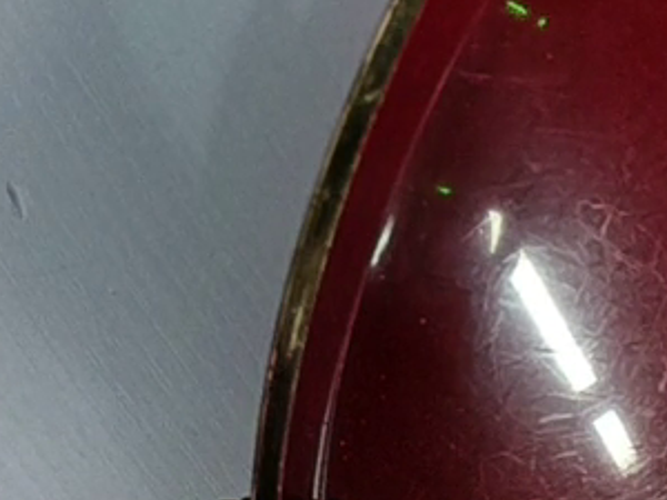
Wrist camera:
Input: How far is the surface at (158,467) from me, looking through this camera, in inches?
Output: 4.4
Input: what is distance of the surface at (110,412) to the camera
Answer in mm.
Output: 110
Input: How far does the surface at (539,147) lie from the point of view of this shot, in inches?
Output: 3.8
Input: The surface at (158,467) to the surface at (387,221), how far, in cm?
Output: 5.3
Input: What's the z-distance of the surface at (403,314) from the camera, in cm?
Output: 10.0
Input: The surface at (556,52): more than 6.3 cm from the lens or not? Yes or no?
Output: Yes
